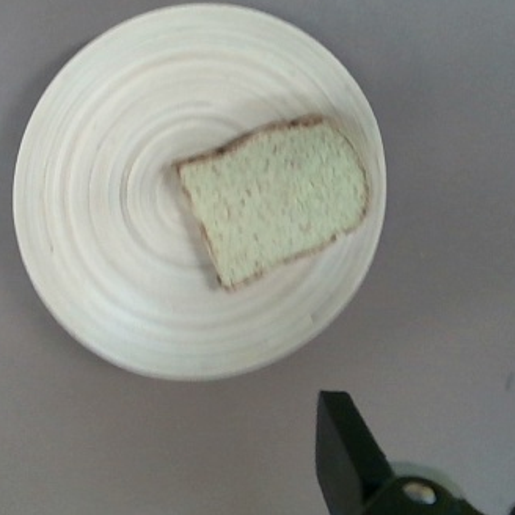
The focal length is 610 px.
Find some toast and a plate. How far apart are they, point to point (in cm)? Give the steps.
Toast: at (273, 200), depth ≈ 50.0 cm
Plate: at (99, 206), depth ≈ 49.6 cm
Offset in the image plane ≈ 14.2 cm
Depth offset = 50.0 - 49.6 = 0.4 cm
Distance = √(offset in the image plane² + depth offset²) = √(14.2² + 0.4²) = 14.2 cm
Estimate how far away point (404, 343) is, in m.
0.587
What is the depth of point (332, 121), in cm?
49.7
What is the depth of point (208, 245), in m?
0.505
